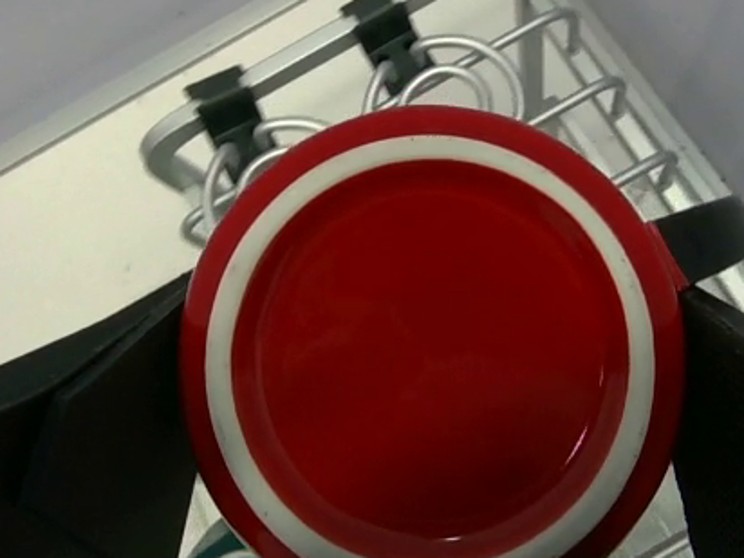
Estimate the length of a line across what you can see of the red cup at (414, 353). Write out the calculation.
Physical size ≈ 7.7 cm
Opposite edges: (179, 353), (683, 353)
Apparent size = 683 − 179 = 504 px
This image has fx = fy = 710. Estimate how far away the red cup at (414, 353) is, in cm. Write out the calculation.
Depth = focal length × physical size / apparent size = 710 × 7.7 / 504 = 10.8 cm
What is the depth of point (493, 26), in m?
0.502
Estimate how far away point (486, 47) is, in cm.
22.1
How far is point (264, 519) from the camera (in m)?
0.103
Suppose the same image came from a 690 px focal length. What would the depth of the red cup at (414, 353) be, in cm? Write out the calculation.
Depth = focal length × physical size / apparent size = 690 × 7.7 / 504 = 10.5 cm
